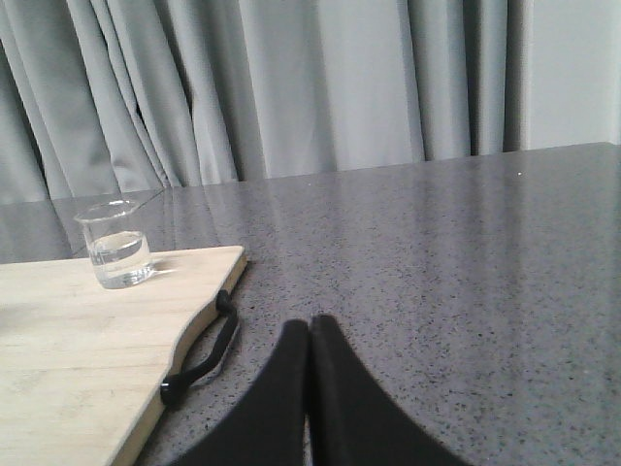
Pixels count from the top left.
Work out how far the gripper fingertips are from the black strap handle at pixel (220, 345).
Around 18.7 cm, I'd say.

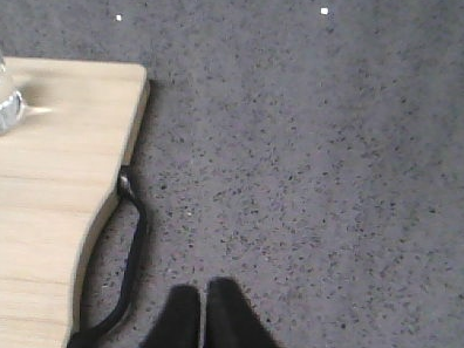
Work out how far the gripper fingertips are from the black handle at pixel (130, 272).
Around 16.5 cm, I'd say.

